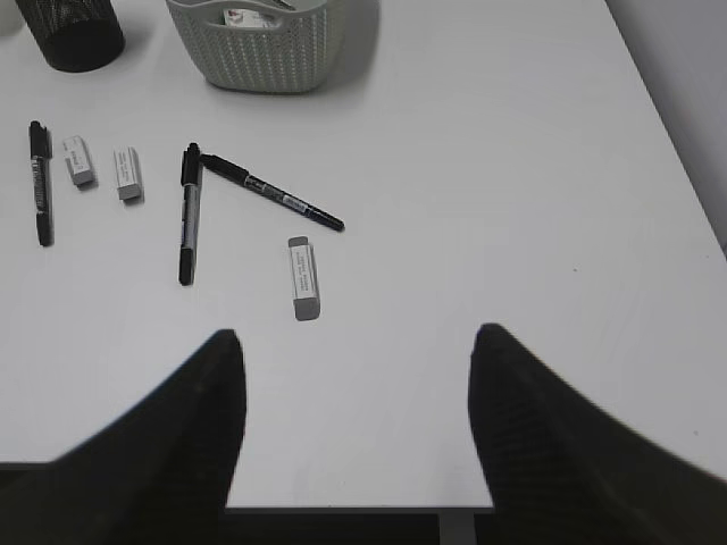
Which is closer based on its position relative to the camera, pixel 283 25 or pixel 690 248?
pixel 690 248

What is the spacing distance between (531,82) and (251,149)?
270 mm

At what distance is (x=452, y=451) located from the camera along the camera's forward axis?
331 millimetres

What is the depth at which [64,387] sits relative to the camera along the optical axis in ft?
1.17

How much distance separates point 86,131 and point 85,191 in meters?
0.07

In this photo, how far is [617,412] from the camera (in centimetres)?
34.4

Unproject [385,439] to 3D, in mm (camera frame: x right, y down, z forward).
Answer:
(12, 113, 335)

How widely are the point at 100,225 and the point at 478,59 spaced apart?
378mm

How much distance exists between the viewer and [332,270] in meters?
0.41

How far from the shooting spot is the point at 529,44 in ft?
1.86

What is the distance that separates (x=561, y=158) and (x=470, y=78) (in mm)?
126

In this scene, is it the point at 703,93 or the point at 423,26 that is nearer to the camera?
the point at 703,93

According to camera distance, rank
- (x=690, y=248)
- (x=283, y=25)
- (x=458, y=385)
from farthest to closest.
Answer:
(x=283, y=25) > (x=690, y=248) > (x=458, y=385)

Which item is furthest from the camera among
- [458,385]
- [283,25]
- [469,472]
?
[283,25]

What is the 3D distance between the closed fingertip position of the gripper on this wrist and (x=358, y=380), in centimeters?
24.3

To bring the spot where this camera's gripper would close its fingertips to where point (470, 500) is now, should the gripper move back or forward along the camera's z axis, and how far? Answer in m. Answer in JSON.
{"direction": "forward", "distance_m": 0.195}

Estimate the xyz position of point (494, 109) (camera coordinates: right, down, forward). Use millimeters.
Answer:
(118, -130, 509)

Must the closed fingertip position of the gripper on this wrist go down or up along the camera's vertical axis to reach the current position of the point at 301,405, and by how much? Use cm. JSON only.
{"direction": "down", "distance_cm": 7.1}

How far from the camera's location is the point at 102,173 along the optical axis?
1.531 ft

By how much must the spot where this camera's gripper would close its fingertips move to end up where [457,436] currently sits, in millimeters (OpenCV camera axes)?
(56, 86, 215)

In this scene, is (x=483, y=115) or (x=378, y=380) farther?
(x=483, y=115)

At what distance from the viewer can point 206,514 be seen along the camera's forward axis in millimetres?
95

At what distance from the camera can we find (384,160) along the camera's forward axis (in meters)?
0.47

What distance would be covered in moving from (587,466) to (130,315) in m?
0.37

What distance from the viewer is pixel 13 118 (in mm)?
508

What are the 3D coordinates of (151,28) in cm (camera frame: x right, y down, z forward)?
(-22.4, -23.3, 58.8)

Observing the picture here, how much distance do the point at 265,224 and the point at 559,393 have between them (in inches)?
14.28
